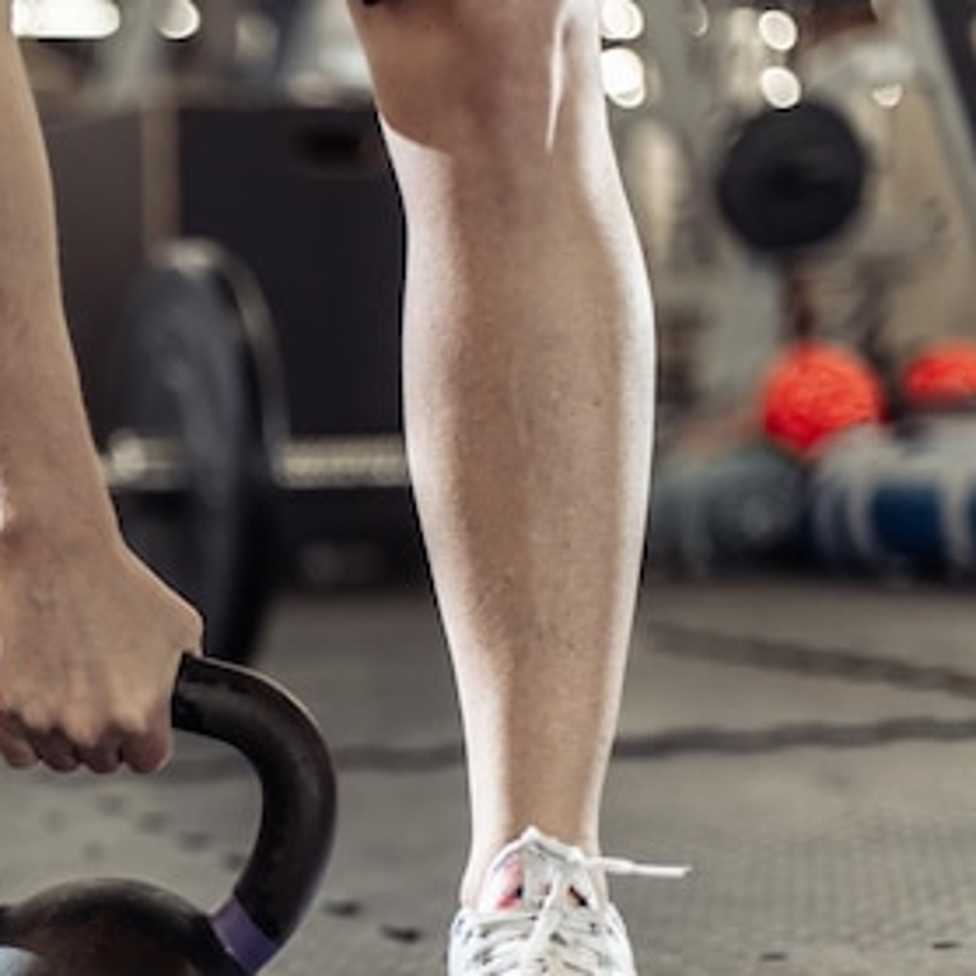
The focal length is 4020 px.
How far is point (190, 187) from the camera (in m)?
5.073
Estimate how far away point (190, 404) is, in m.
3.764
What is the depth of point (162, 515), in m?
3.817
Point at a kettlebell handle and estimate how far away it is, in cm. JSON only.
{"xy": [194, 711], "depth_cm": 179.7}
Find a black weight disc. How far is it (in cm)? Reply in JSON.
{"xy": [201, 439], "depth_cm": 374.1}
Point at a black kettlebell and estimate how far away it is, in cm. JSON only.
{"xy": [110, 949], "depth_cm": 183.4}
